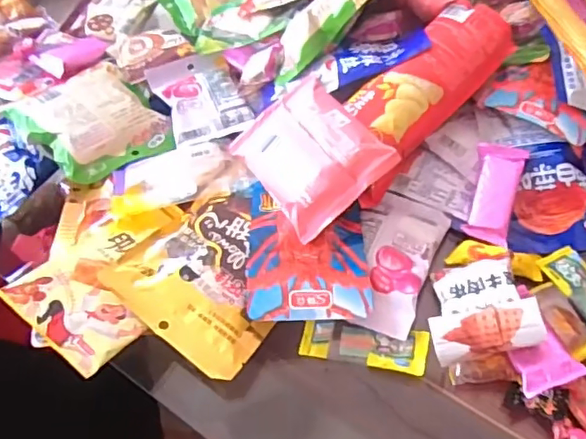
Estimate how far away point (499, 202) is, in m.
0.493
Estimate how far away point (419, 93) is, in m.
0.488
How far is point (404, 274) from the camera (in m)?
0.473
